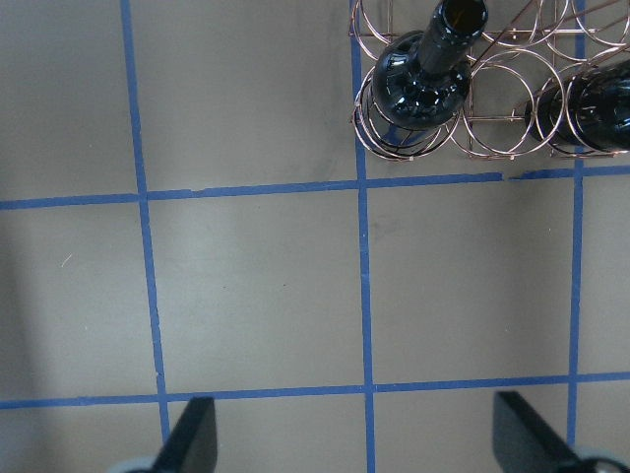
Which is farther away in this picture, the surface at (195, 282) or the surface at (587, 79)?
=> surface at (195, 282)
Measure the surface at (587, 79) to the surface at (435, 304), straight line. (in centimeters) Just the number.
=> 27.0
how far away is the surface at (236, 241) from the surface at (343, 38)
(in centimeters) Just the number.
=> 24.8
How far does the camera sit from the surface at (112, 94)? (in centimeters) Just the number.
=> 49.2
